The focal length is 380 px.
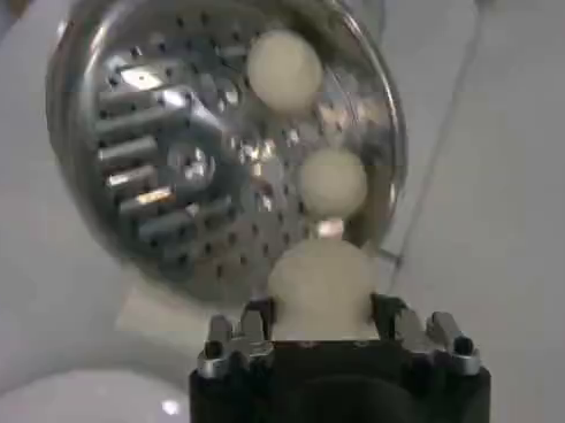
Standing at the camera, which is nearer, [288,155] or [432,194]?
[288,155]

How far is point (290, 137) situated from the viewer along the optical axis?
39.1 cm

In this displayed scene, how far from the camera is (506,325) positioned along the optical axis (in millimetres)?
402

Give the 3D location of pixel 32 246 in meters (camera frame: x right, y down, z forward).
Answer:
(-0.272, 0.038, 0.424)

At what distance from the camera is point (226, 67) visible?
14.66 inches

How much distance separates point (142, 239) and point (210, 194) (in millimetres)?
71

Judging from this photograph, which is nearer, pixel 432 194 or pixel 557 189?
pixel 557 189

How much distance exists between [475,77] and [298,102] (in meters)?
0.50

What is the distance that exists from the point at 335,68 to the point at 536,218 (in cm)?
30.5

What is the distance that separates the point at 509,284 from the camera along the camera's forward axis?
42.7cm

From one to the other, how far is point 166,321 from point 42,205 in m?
0.25

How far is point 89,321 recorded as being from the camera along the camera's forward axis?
0.43 m

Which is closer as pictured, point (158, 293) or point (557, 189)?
point (158, 293)

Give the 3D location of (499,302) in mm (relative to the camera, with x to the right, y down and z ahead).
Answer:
(259, 109, 425)

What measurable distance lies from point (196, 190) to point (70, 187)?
0.11 meters

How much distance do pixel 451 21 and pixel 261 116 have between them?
1.856 feet

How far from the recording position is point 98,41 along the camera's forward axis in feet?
1.02

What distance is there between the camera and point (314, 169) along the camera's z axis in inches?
14.46

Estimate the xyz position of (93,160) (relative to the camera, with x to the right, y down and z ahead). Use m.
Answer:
(-0.154, -0.042, 0.317)

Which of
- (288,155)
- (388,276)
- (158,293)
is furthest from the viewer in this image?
(388,276)

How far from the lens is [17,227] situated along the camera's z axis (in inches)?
16.57

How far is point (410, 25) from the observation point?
2.216ft

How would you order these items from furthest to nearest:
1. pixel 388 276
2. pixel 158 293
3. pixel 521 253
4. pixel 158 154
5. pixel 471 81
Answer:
pixel 471 81 → pixel 388 276 → pixel 521 253 → pixel 158 154 → pixel 158 293
